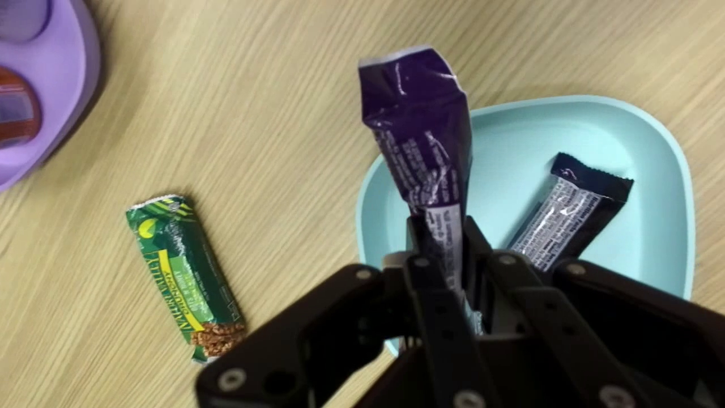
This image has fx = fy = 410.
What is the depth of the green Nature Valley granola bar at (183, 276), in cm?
28.2
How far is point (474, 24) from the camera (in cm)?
23.8
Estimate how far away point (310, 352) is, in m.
0.096
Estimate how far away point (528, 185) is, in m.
0.260
